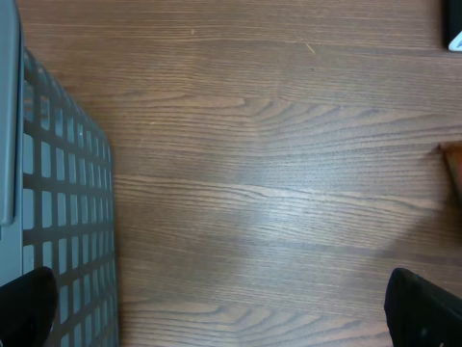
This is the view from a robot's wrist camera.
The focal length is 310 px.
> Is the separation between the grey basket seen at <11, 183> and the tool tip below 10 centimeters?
Nope.
